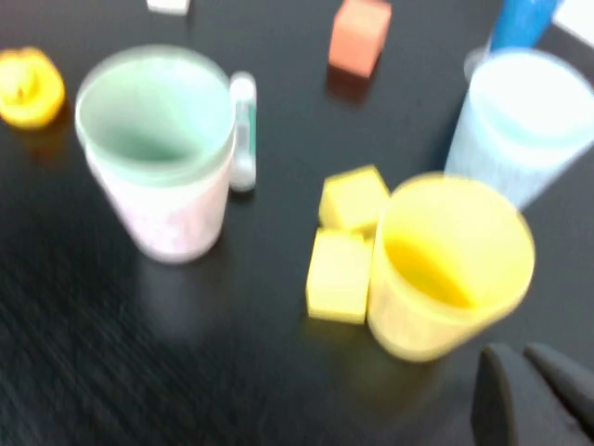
Query: Distance of the spot at pixel [229, 349] from the lens?
Result: 13.6 inches
Query: Estimate depth: the spot at pixel [324, 396].
Result: 13.2 inches
Query: Locate the yellow cup and estimate the distance from the camera (inches).
Result: [450, 265], 14.0 inches
